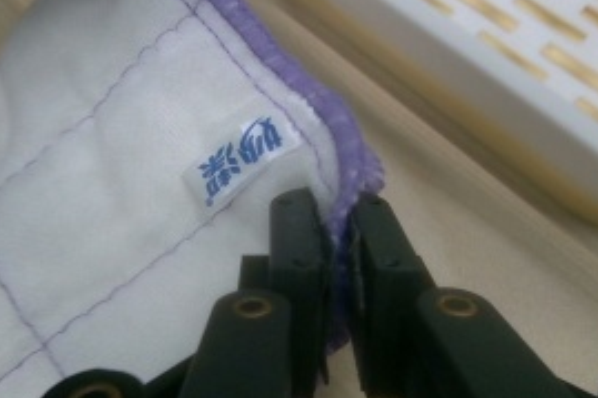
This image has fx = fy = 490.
If the left and right halves of the photo were swapped, would the part of the cloth at [36, 232] end up in the right half?
Answer: yes
Which side of centre would the cloth at [36, 232] appear on in a copy of this photo wrongly mirrored left-to-right once, right or left?
Answer: right
With the gripper at the image centre, which of its sides is more likely to bump the white slotted tray at [590, 67], left or right?
Answer: right
Is the white slotted tray at [590, 67] most distant from the left or right edge of the photo?
Answer: left
